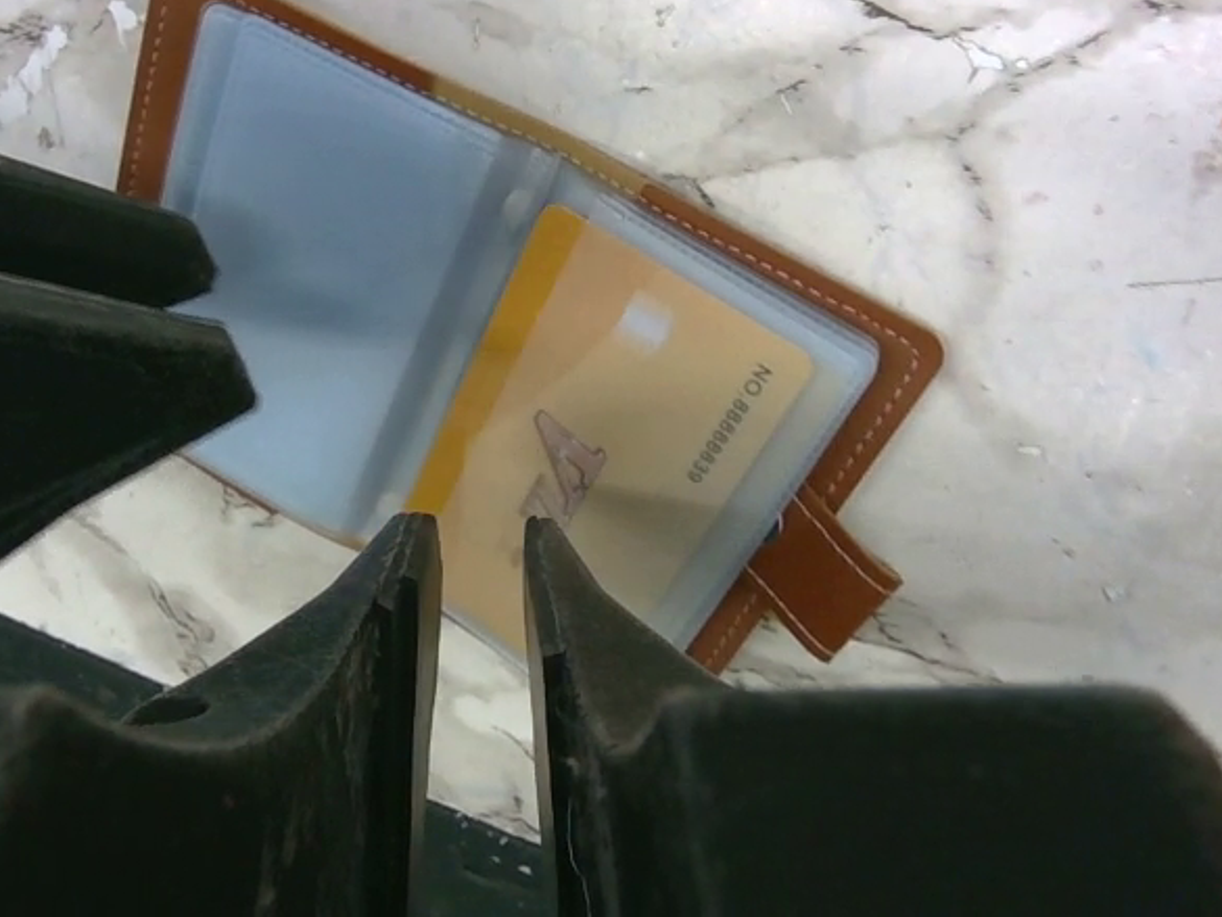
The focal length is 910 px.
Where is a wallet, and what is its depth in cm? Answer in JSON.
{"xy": [533, 347], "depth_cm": 17.3}
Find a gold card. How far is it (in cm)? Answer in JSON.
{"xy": [631, 385], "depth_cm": 16.7}
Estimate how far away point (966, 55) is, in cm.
13.8
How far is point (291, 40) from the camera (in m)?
0.174
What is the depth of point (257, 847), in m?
0.053
